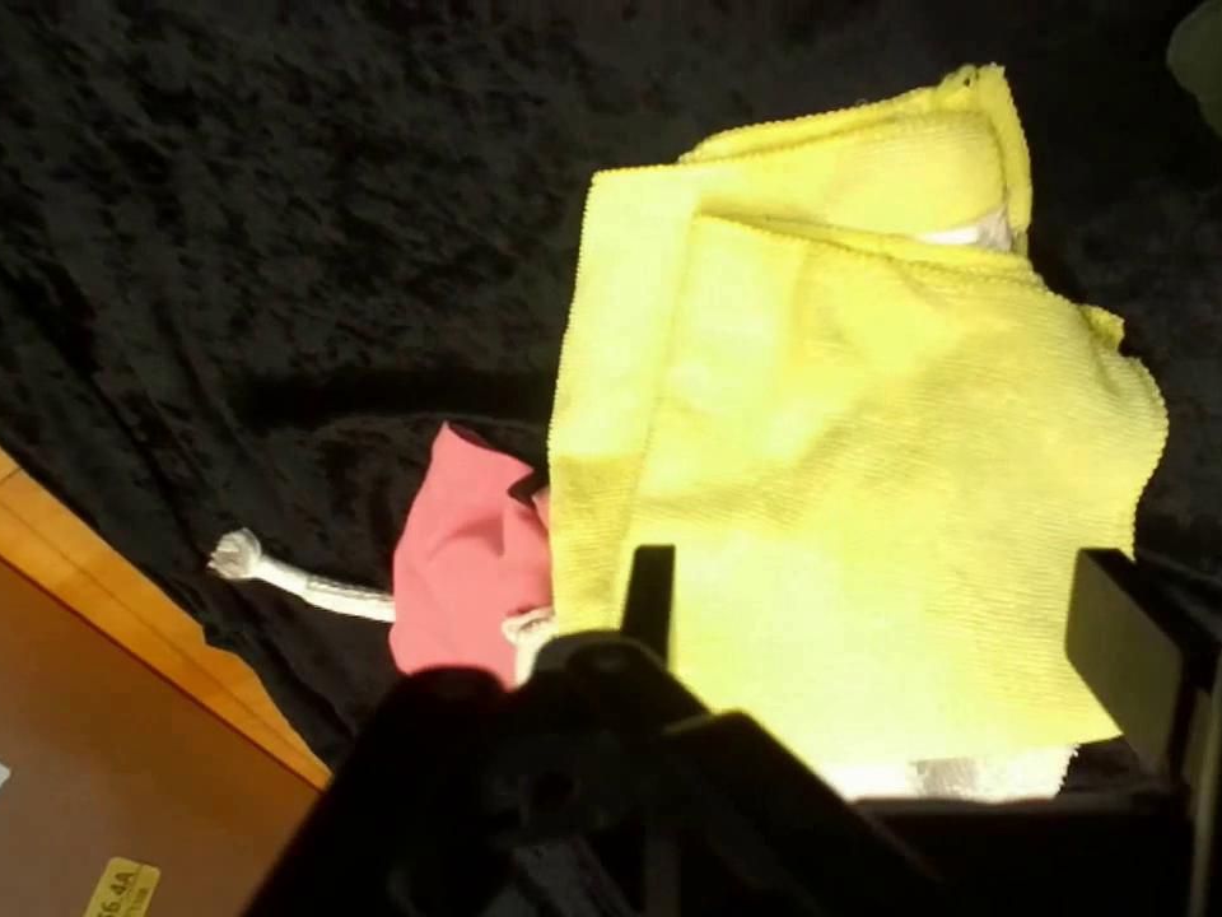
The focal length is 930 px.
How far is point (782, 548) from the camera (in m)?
0.27
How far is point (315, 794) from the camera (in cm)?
55.0
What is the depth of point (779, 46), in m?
0.26
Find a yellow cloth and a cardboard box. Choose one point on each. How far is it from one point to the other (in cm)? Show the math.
Yellow cloth: at (854, 420), depth: about 26.9 cm
Cardboard box: at (77, 715), depth: about 47.8 cm
Offset across the image: about 39.1 cm
Depth offset = 47.8 - 26.9 = 20.9 cm
Distance = sqrt(offset across the image^2 + depth offset^2) = sqrt(39.1^2 + 20.9^2) = 44.3 cm
